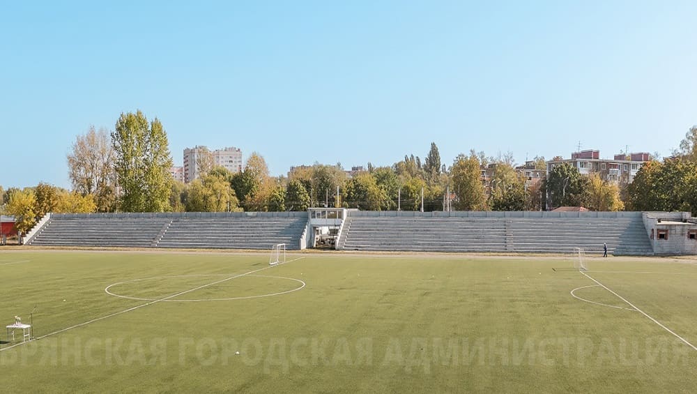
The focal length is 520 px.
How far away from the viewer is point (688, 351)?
13.4m

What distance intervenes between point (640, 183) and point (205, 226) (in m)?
58.0

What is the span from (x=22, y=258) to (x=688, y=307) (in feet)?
147

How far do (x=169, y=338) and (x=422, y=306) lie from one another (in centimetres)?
919

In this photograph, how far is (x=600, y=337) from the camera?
14.9 m

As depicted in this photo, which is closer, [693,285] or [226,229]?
[693,285]

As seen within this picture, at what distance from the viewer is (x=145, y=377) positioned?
1132 cm

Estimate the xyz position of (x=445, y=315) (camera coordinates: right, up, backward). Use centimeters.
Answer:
(332, -407, -1777)

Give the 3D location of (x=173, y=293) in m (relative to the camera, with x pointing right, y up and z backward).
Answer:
(-7.69, -4.24, -22.78)

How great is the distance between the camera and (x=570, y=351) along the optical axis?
13.3m

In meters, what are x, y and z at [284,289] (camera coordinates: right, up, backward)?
(-2.93, -4.26, -23.77)

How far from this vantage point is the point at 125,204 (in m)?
70.6

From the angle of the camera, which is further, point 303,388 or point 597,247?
point 597,247

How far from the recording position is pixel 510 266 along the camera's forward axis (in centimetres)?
3462

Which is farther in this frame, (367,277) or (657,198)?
(657,198)

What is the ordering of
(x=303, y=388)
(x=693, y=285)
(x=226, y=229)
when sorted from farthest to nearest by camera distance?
(x=226, y=229), (x=693, y=285), (x=303, y=388)

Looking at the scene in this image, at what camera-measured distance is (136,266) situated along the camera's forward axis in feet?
114

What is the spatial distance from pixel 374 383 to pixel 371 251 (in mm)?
37585

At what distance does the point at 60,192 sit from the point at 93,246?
23.9m

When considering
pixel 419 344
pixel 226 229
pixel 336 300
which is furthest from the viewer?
pixel 226 229

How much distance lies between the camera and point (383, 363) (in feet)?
40.2

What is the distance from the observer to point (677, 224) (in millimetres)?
45312

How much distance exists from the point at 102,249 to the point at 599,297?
45771 mm
